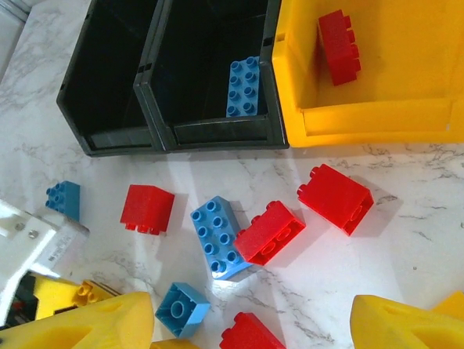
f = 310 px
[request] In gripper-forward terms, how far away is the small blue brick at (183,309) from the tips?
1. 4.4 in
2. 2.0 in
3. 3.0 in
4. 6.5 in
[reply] 1
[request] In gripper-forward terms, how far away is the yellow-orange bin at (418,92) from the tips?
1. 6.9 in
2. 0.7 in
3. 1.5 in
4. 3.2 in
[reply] 1
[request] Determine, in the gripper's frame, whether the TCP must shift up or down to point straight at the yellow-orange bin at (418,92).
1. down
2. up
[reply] 2
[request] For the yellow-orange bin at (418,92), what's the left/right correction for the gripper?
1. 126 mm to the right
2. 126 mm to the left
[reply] 1
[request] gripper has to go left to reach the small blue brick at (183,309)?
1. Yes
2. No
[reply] 1
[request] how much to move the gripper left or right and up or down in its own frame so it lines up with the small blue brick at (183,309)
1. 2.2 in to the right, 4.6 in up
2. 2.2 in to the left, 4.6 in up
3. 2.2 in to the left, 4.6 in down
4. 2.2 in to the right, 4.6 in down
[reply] 3
